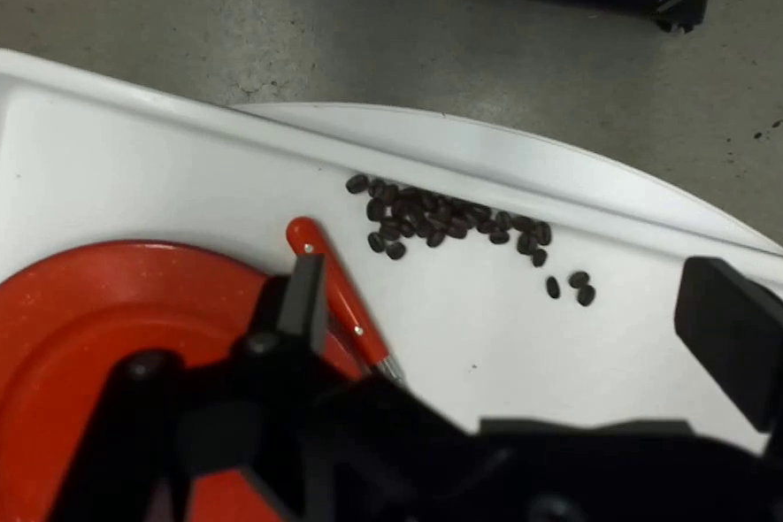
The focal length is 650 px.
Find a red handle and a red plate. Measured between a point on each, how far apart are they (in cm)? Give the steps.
Red handle: at (303, 233), depth ≈ 32.7 cm
Red plate: at (114, 299), depth ≈ 33.2 cm
Offset in the image plane ≈ 10.3 cm
Depth offset = 33.2 − 32.7 = 0.5 cm
Total distance = √(offset in the image plane² + depth offset²) = √(10.3² + 0.5²) = 10.3 cm
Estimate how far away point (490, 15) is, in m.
1.040
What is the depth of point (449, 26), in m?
1.048
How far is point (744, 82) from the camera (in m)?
1.017
